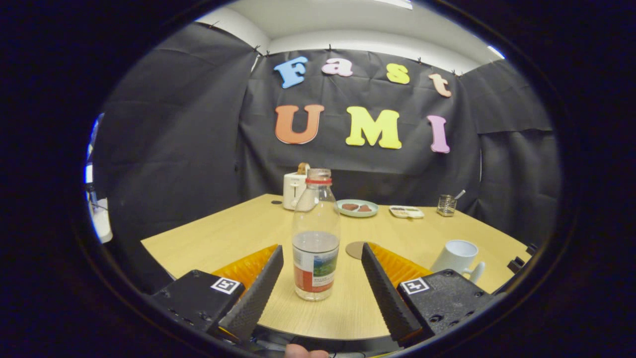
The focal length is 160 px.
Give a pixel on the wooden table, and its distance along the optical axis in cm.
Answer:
(228,233), 38.1 cm

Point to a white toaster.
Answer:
(294, 190)

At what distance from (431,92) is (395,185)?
96.0cm

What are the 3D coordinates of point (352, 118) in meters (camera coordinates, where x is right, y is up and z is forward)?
(0.181, 0.474, 0.914)

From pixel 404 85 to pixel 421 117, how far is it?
33.4cm

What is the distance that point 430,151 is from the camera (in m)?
0.867

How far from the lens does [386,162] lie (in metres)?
0.888

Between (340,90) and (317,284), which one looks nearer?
(317,284)

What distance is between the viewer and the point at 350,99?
36.31 inches

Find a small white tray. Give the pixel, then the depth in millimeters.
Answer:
[406,212], 603 millimeters

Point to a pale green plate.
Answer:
[357, 208]

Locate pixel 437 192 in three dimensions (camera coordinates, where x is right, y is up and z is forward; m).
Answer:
(0.751, -0.055, 0.876)

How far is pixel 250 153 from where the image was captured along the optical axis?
958 mm

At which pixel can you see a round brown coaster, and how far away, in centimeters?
[355,249], 34.8 centimeters

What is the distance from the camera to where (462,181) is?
0.854 meters

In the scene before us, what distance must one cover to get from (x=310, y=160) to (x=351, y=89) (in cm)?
64.2

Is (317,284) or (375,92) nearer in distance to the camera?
(317,284)

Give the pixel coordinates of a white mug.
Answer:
(458, 257)

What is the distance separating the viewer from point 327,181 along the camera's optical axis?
183 mm

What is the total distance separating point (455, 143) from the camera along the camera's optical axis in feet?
2.792

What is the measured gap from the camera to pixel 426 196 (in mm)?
882

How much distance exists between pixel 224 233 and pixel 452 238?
69.0 cm

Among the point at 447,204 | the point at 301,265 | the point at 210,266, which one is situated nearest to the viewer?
the point at 301,265
